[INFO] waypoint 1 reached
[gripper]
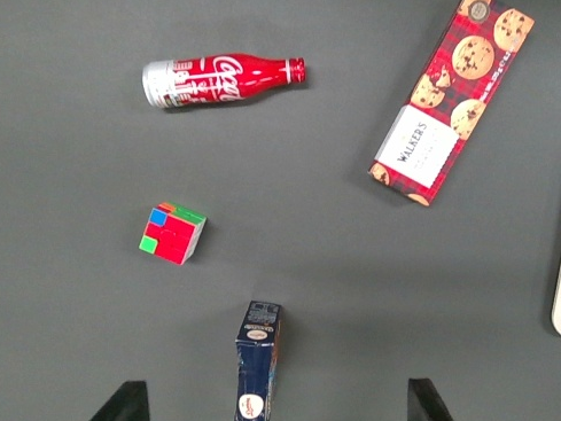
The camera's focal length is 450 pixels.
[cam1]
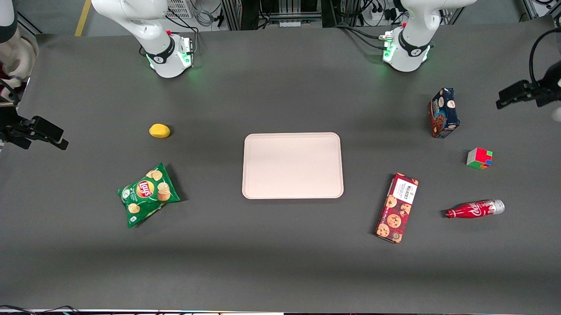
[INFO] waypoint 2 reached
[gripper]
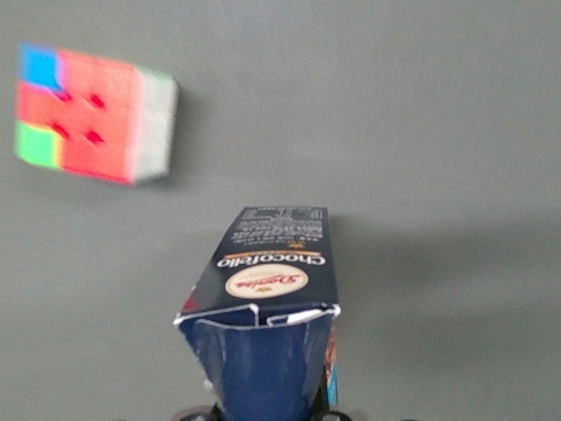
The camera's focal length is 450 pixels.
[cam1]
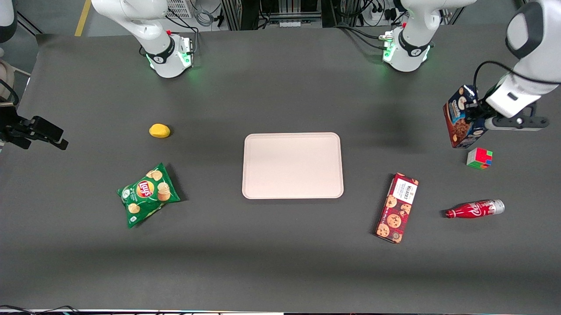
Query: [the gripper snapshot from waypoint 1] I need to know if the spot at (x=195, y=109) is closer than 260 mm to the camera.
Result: No
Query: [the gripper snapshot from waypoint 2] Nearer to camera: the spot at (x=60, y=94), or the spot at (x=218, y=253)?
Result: The spot at (x=218, y=253) sits closer.
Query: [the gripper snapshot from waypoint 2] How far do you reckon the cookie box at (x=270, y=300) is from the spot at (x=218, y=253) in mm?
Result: roughly 37 mm
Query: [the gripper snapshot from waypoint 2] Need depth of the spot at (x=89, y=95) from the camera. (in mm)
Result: About 234 mm.
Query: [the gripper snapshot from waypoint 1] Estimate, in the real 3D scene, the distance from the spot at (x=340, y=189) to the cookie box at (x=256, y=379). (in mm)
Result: 245 mm or so.
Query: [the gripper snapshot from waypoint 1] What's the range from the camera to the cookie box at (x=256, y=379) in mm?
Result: It's 439 mm away.
